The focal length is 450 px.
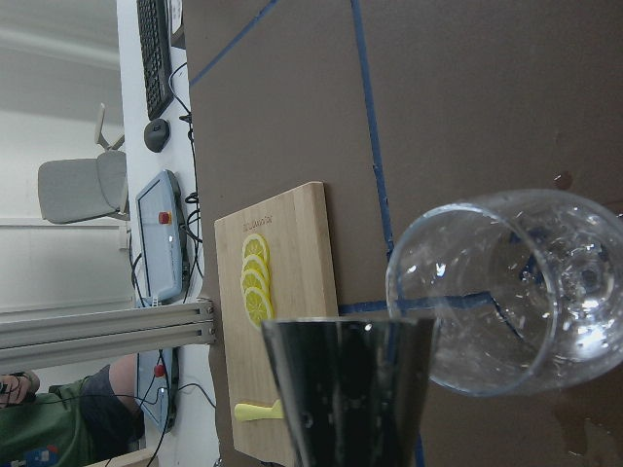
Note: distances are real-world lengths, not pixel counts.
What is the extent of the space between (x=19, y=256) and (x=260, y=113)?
2.19 m

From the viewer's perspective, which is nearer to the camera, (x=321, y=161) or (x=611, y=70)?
(x=611, y=70)

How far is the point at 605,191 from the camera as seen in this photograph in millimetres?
287

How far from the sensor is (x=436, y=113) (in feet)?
1.27

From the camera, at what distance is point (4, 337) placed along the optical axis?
0.54m

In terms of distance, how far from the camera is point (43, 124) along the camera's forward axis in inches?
96.92

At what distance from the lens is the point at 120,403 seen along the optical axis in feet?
4.62

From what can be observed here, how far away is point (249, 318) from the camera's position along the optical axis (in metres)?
0.59

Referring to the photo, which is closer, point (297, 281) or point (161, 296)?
point (297, 281)

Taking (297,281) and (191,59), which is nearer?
(297,281)

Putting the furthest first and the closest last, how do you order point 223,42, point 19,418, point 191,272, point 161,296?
point 19,418
point 161,296
point 191,272
point 223,42

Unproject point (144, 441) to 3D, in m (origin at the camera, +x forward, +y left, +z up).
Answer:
(1.400, 0.519, -0.636)

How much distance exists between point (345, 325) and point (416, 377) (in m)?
0.03

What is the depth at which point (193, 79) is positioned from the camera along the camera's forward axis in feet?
2.53

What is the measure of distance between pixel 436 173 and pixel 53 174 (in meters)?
2.08

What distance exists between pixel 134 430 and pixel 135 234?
0.65m

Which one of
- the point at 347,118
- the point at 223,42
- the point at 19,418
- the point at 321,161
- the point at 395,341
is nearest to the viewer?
the point at 395,341

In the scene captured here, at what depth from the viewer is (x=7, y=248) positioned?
2244 mm

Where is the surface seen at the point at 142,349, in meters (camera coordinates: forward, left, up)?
(0.640, 0.239, -0.161)

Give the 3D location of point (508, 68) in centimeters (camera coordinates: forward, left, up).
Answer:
(33.7, -14.6, 12.5)

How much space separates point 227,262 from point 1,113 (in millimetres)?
2358

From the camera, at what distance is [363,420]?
0.12 meters

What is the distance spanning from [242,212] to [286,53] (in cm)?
21.0
